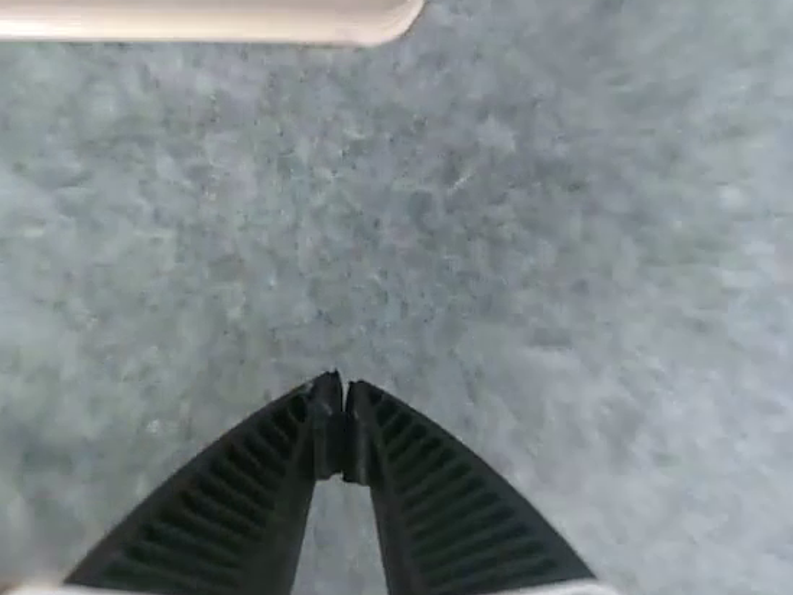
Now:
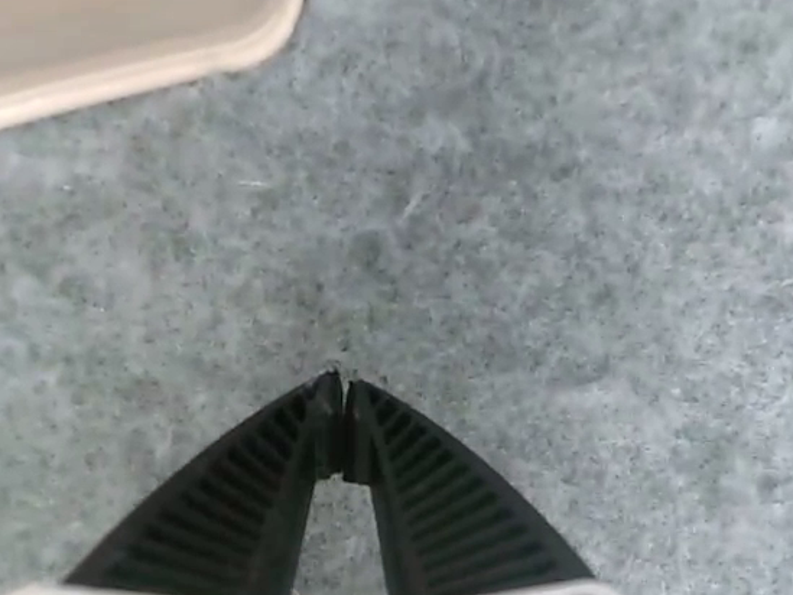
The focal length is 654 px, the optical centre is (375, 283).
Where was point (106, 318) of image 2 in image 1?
[215, 204]
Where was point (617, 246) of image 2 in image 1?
[599, 253]
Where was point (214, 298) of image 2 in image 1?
[298, 211]
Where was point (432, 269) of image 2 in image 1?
[461, 232]
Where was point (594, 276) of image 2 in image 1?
[575, 270]
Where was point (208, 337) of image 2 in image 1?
[286, 238]
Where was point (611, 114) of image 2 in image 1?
[621, 154]
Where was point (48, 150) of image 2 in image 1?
[206, 67]
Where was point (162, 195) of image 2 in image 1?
[280, 123]
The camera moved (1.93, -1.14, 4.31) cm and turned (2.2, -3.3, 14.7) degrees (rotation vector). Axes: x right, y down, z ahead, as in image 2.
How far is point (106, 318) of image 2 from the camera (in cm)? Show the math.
Same point in image 1: (215, 204)
Lens distortion: small
Without the rotation = (215, 204) rotated by (-2.2, 3.3, -14.7) degrees = (243, 268)
Disparity in x = 243 - 106 = 137 px
Pixels from centre = 243 - 375 = -132 px
Depth = (focal length · move right - pixels from centre · move ahead) / disparity = (654 · 1.93 - (-132) · 4.31) / 137 = (1262.22 - (-568.92)) / 137 = 1831.14 / 137 = 13.4 cm
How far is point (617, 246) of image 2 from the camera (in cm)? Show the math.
Same point in image 1: (599, 253)
Lens distortion: small
Without the rotation = (599, 253) rotated by (-2.2, 3.3, -14.7) degrees = (629, 216)
Disparity in y = 216 - 246 = -30 px
Pixels from centre = 216 - 283 = -67 px
Depth = (focal length · move down - pixels from centre · move ahead) / disparity = (654 · (-1.14) - (-67) · 4.31) / (-30) = (-745.56 - (-288.77)) / (-30) = -456.79 / (-30) = 15.2 cm
